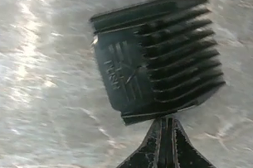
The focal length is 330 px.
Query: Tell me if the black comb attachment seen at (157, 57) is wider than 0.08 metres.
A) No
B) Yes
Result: A
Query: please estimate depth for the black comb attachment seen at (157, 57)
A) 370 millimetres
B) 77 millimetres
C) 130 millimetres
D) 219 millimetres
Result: C
